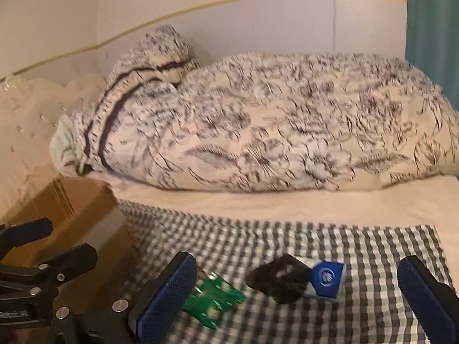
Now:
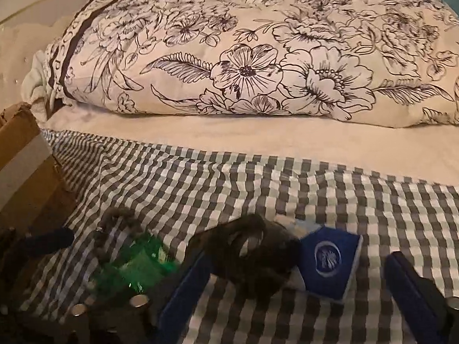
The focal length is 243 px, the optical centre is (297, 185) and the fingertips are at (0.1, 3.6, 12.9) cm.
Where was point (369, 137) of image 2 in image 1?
[352, 201]
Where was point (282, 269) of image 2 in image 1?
[301, 285]
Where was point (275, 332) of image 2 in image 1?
[301, 321]
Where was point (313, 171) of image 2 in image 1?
[314, 229]
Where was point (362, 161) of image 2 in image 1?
[348, 218]
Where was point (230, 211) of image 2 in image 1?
[265, 257]
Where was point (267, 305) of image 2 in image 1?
[294, 306]
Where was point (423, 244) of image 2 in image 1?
[386, 265]
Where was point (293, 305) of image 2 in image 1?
[310, 305]
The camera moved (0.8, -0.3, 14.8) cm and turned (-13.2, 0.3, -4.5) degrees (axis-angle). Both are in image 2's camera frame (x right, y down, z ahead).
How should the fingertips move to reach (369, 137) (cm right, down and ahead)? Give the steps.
Same point in image 1: (352, 201)
Lens distortion: too large to triangulate
Depth ~ 32.5 cm
Right of the camera ~ 10.0 cm
Down from the camera ~ -6.7 cm
From the fingertips = (right, down, depth) - fingertips = (10.0, -6.7, 32.5) - (0.1, 3.6, 12.9) = (9.9, -10.3, 19.6) cm
Between the fingers? no
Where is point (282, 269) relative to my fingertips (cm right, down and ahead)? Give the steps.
Same point in image 1: (301, 285)
Lens distortion: too large to triangulate
Depth ~ 15.8 cm
Right of the camera ~ -1.1 cm
Down from the camera ~ 5.7 cm
From the fingertips = (right, down, depth) - fingertips = (-1.1, 5.7, 15.8) - (0.1, 3.6, 12.9) = (-1.2, 2.1, 2.9) cm
Between the fingers? no
